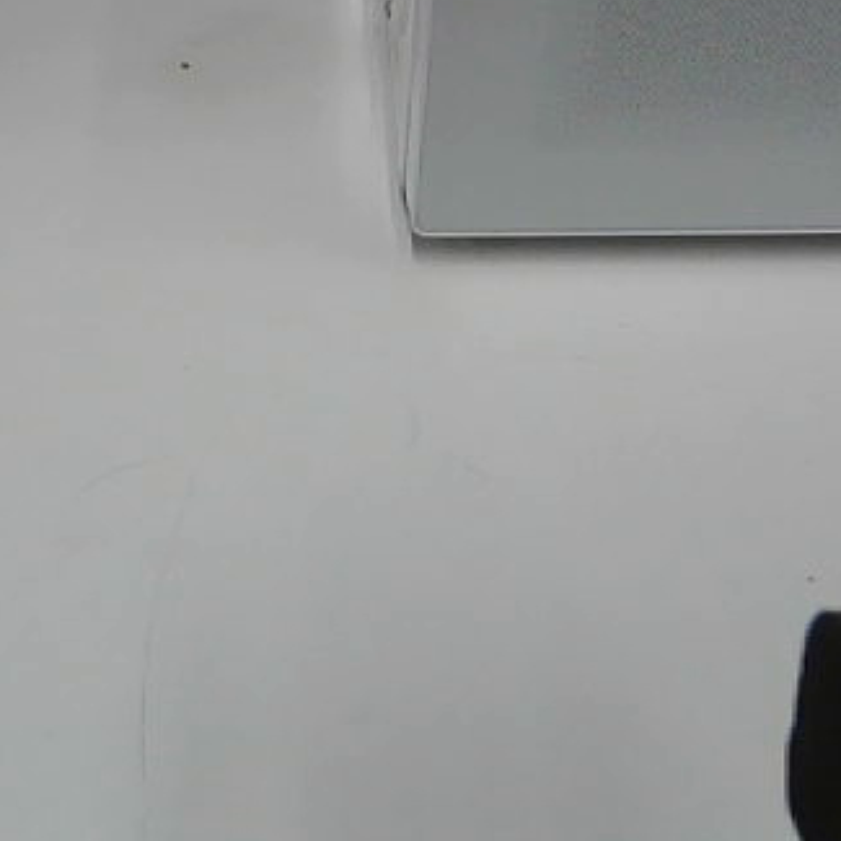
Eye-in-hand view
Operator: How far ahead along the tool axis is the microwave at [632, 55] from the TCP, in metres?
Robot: 0.381 m forward.
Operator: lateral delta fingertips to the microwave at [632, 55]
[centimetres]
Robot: Should be 12.5 cm right.
